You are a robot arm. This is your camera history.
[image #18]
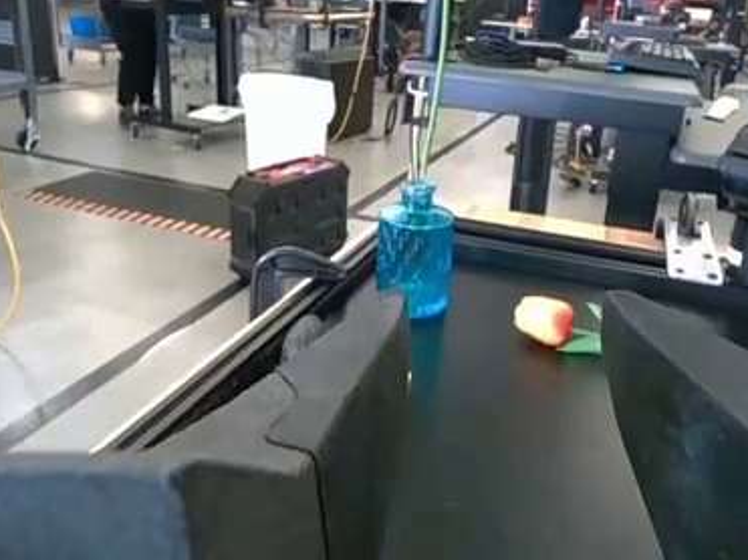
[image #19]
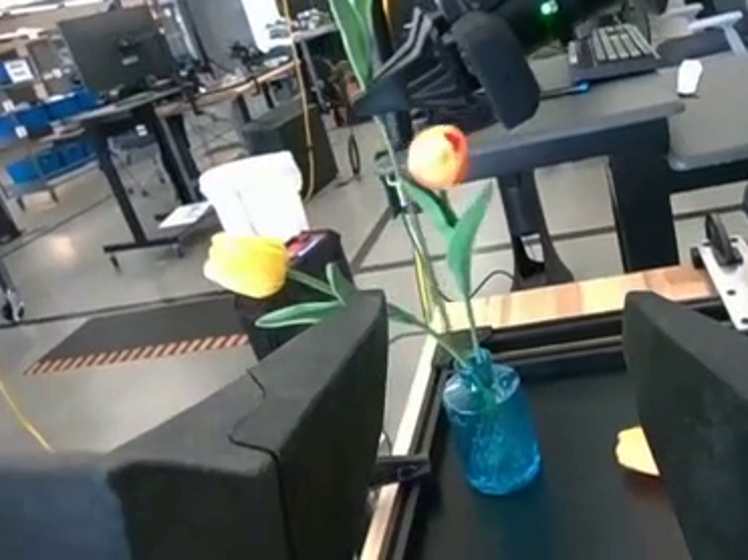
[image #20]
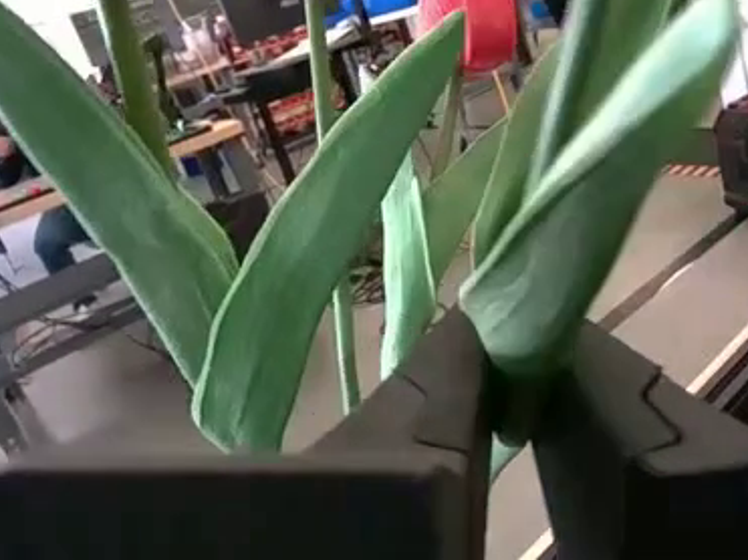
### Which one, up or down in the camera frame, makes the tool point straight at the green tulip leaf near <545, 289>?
Up.

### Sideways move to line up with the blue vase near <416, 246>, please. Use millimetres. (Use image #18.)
38 mm to the left.

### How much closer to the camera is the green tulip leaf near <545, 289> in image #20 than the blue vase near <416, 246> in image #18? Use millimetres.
454 mm.

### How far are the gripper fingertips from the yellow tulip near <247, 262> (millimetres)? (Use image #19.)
Around 272 mm.

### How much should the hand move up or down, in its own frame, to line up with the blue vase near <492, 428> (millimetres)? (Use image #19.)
275 mm down.

